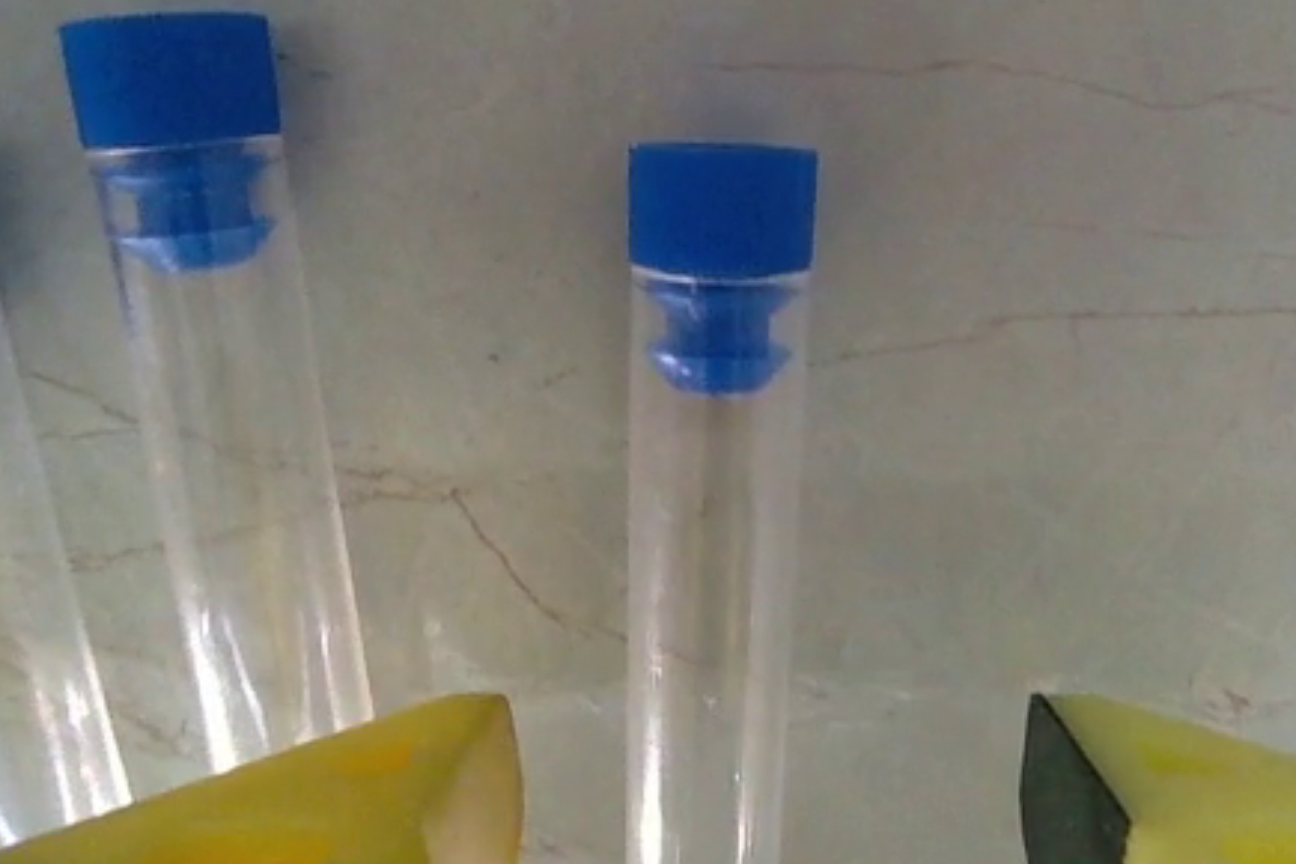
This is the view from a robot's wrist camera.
End to end, the round blue cap at column 156, row 78 spans about 0.6 inches.
The blue-capped tube at column 719, row 213 and the round blue cap at column 156, row 78 sit about 1.8 inches from each other.
The round blue cap at column 156, row 78 appears at a camera distance of 3.7 inches.
A gripper closing on the round blue cap at column 156, row 78 needs an opening of about 0.4 inches.
